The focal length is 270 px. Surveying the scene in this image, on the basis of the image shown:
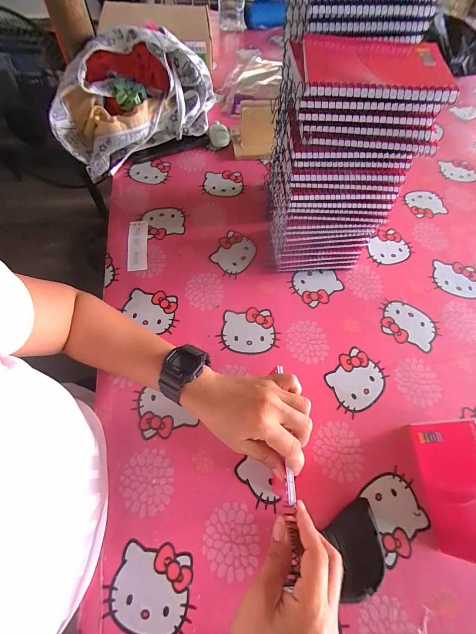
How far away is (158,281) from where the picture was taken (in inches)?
17.13

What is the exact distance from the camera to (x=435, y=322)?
42.3cm

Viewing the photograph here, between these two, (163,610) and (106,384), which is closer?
(163,610)

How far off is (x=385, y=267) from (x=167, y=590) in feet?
1.73

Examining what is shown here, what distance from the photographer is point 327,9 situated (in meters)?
0.26

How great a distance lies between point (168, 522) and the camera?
0.30 meters

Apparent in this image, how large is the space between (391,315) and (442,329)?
3.07 inches

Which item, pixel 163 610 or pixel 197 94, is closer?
pixel 163 610

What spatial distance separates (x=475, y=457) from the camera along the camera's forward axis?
28.4cm

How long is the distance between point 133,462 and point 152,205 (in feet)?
1.42

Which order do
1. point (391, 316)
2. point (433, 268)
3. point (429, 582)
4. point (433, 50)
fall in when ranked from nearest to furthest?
point (433, 50), point (429, 582), point (391, 316), point (433, 268)

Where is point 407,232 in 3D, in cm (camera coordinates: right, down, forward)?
(31.4, -15.8, 49.9)

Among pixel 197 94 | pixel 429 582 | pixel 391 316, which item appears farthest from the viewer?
pixel 197 94

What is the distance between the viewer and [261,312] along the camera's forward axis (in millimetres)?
417

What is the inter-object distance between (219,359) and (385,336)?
254 millimetres

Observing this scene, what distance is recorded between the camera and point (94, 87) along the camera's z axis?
0.49m

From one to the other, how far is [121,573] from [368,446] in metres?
0.31

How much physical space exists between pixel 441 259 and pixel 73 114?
739 mm

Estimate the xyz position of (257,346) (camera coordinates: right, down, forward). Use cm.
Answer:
(2.8, 4.3, 39.4)

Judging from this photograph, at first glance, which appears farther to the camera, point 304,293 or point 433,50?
point 304,293

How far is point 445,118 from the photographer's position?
0.68m

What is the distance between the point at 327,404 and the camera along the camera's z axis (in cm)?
36.3

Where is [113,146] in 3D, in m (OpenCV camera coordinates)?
(-0.238, -0.326, 0.515)
